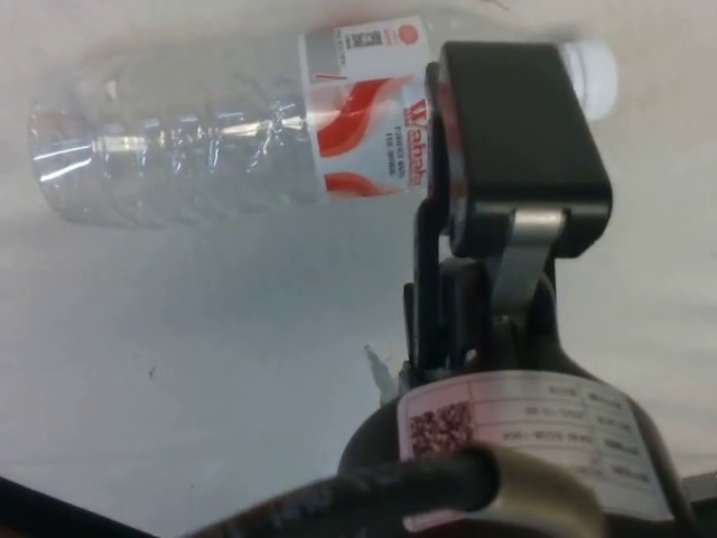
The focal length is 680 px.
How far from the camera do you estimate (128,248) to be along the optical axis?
38.1 centimetres

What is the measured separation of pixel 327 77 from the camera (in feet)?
0.810

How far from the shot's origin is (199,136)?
0.824ft

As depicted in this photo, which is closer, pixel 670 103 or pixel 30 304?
pixel 670 103

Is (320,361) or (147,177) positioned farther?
(320,361)

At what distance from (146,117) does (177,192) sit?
30 millimetres

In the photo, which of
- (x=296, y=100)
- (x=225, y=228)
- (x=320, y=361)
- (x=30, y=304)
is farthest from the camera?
(x=320, y=361)

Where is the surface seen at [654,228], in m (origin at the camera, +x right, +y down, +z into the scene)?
(0.170, -0.031, 0.398)

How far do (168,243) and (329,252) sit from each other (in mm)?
90

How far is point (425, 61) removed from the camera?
247 mm

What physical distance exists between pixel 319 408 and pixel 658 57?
0.356m

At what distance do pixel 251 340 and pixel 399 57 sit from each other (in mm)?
262

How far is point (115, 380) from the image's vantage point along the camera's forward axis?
49.3cm

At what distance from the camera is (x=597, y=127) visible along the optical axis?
0.336m

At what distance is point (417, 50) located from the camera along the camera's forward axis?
25.0 centimetres

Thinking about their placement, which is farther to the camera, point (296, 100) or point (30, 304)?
point (30, 304)

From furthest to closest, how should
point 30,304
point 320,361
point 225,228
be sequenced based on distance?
point 320,361, point 30,304, point 225,228

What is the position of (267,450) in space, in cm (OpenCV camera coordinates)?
(-8.3, 14.9, 60.4)

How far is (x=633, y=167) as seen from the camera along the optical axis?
0.358 m

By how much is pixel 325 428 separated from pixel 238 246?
242 millimetres

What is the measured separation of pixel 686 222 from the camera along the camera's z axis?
1.299ft

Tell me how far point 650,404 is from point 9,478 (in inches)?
22.25

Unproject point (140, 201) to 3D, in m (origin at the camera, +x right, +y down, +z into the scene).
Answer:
(-0.085, -0.031, 0.265)
